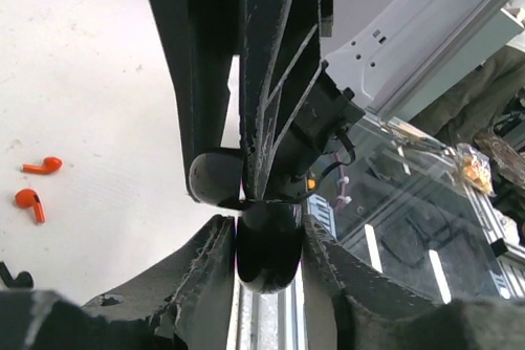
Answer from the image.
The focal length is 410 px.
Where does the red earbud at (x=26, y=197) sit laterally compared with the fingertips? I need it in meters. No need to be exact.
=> left 0.20 meters
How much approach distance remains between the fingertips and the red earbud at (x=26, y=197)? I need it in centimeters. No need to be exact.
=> 11 centimeters
